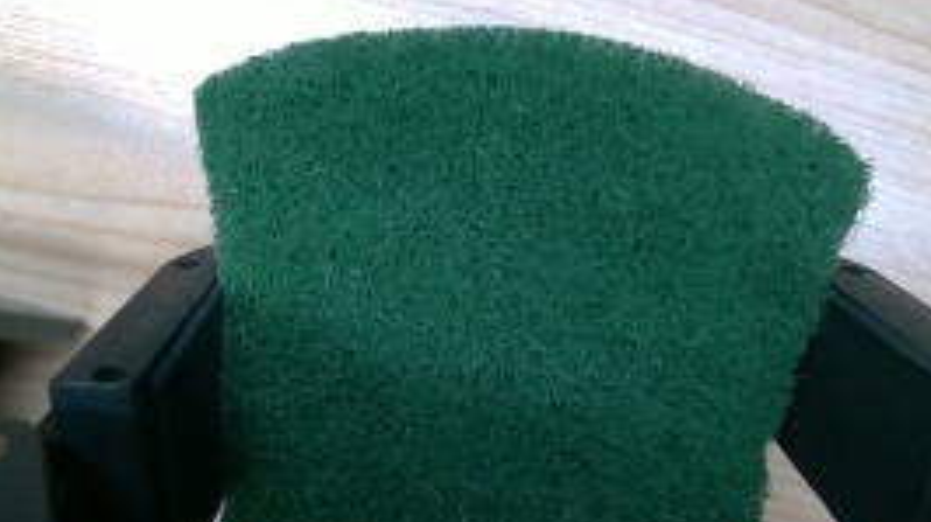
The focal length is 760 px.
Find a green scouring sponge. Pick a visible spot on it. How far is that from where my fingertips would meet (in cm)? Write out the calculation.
Where the fingertips would meet: at (507, 310), depth ≈ 11.2 cm
Green scouring sponge: at (533, 222), depth ≈ 7.3 cm
Ahead = object depth − fingertip depth = 7.3 − 11.2 = -3.9 cm
Right of the fingertips ≈ 0.0 cm
Down from the fingertips ≈ -1.1 cm
Distance = √(ahead² + right² + down²) = √((-3.9)² + 0.0² + (-1.1)²) = 4.1 cm
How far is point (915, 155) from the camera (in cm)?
14.5
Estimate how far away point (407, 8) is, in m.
0.151
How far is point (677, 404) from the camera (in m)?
0.075
